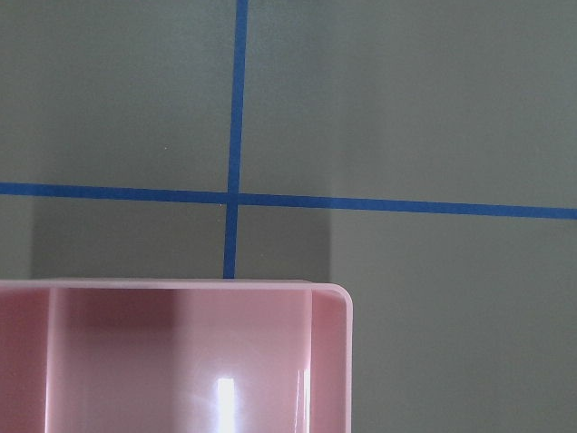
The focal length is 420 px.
What's the distance to point (381, 221) from the camera position, in inches? Tell me briefly.
Answer:
Point (381, 221) sits about 15.3 in away.
Please verify whether the lens is less than 8 in from point (483, 131). Return a boolean.
Answer:
false
What is the Euclidean distance between point (305, 189) and point (381, 221), in inches? Tell me briefly.
Answer:
Around 3.0 in, point to point.
Tell me how far into the scene point (381, 223) sits, measured from the camera. [inches] Tell me briefly.
Answer:
It's 15.3 in away.
Please report the distance between the lens and point (520, 35). [inches] Tell me briefly.
Answer:
It's 16.0 in away.
how about point (42, 81), is it farther than 22 in from the camera
Return a boolean.
Answer:
false
